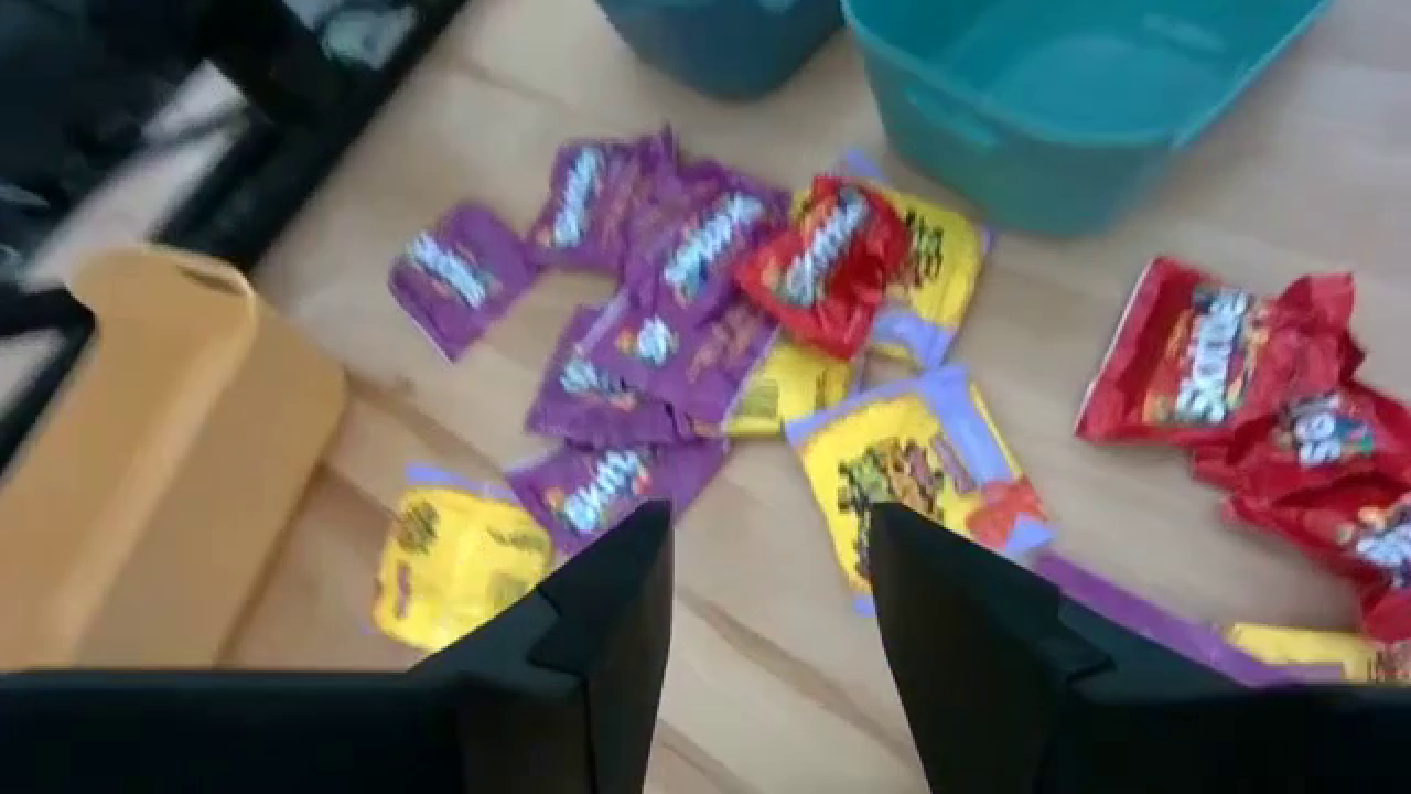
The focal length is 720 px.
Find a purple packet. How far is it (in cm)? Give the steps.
Location: (464, 272)
Edges: (415, 319), (507, 227)
Span in the image = sqrt((507 - 415)**2 + (319 - 227)**2) = 130 px
Actual span ~ 7.0 cm
Distance = focal length * actual span / span in the image = 720 * 7.0 / 130 = 38.8 cm
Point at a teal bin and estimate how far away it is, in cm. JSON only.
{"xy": [1046, 95], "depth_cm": 32.7}
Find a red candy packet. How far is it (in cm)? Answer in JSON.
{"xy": [1222, 351], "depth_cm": 25.0}
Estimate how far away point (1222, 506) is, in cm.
25.2
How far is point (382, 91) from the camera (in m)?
0.45
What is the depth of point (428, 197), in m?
0.42
